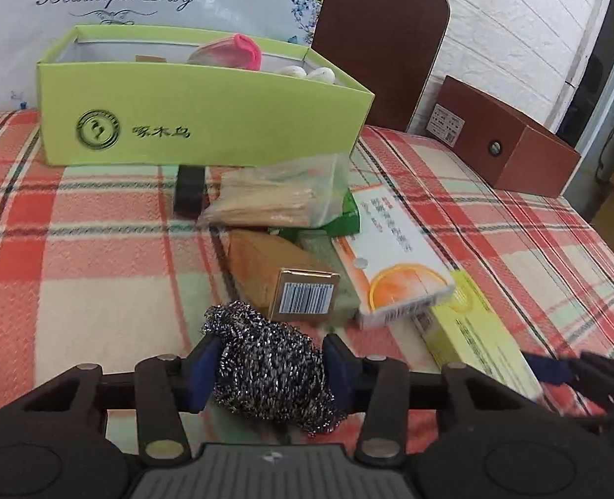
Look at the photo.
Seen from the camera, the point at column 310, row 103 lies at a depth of 290 millimeters.
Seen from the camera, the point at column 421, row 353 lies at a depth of 223 millimeters.
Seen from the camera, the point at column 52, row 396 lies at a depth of 72 millimeters.
